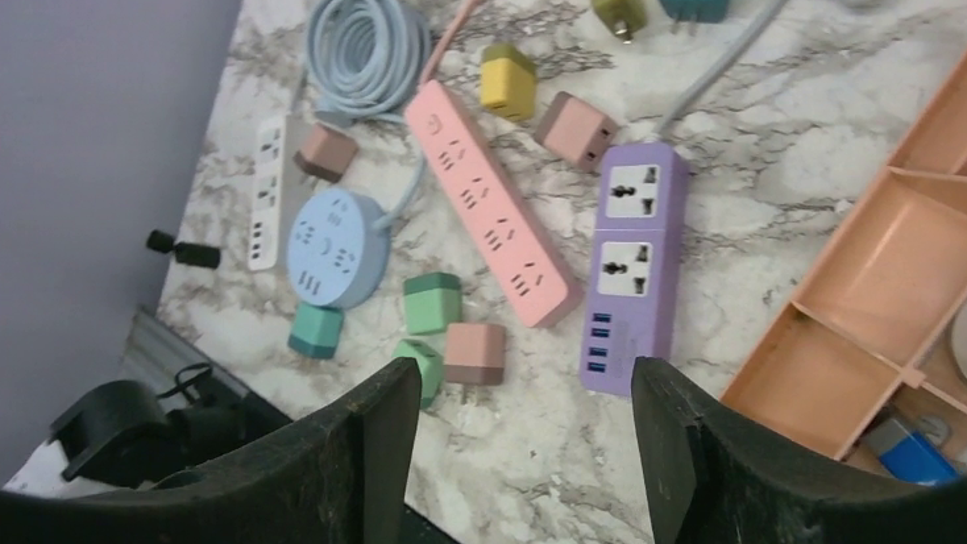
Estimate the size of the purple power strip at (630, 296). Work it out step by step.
Physical size ≈ 15.7 cm
Edge pixels: (620, 395), (647, 144)
Size in pixels = √((647 - 620)² + (395 - 144)²) = 252 px
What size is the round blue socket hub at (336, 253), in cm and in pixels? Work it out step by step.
Physical size ≈ 10.5 cm
Edge pixels: (319, 305), (356, 194)
Size in pixels = √((356 - 319)² + (305 - 194)²) = 117 px
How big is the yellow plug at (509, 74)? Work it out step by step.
Physical size ≈ 5.3 cm
Edge pixels: (509, 44), (509, 119)
Size in pixels = 119 - 44 = 75 px
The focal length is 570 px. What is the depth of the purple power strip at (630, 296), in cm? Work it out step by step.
Distance from the camera = focal length × physical size / size in pixels = 570 × 15.7 / 252 = 35.5 cm
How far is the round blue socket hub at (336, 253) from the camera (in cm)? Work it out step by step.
Distance from the camera = focal length × physical size / size in pixels = 570 × 10.5 / 117 = 51.2 cm
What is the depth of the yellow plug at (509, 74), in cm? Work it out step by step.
Distance from the camera = focal length × physical size / size in pixels = 570 × 5.3 / 75 = 40.3 cm
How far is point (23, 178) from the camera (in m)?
0.618
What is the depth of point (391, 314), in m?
0.503
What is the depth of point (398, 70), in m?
0.491
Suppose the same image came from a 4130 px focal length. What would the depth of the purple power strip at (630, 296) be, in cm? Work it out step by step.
Distance from the camera = focal length × physical size / size in pixels = 4130 × 15.7 / 252 = 257.3 cm
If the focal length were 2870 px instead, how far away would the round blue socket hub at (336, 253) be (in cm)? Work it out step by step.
Distance from the camera = focal length × physical size / size in pixels = 2870 × 10.5 / 117 = 257.6 cm
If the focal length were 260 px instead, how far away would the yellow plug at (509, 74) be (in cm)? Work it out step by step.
Distance from the camera = focal length × physical size / size in pixels = 260 × 5.3 / 75 = 18.4 cm
